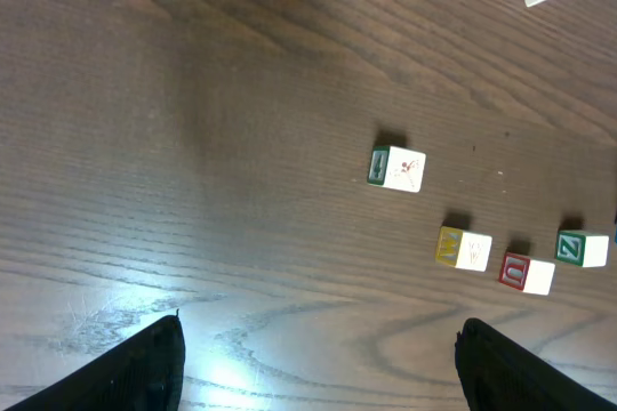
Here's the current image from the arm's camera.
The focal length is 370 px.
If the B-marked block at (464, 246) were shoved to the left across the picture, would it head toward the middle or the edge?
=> The middle.
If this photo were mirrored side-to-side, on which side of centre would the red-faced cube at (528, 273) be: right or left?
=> Left.
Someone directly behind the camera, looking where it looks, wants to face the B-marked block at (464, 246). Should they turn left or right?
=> Right.
